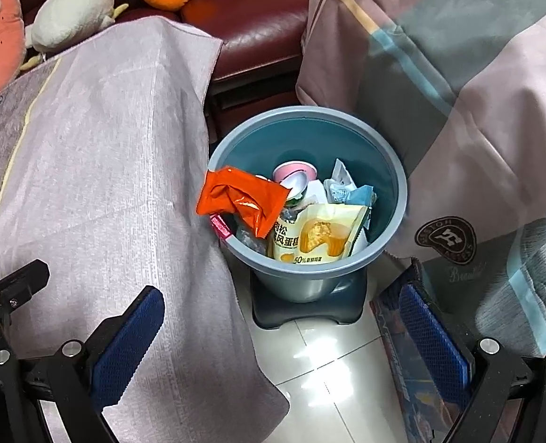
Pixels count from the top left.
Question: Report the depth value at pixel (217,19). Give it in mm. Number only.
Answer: 581

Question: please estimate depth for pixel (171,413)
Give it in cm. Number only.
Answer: 16.5

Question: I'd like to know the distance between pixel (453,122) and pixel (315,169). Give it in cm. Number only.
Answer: 25.5

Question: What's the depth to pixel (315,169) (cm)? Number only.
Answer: 44.6

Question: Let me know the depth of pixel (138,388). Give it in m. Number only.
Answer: 0.171

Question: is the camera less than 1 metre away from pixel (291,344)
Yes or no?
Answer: yes

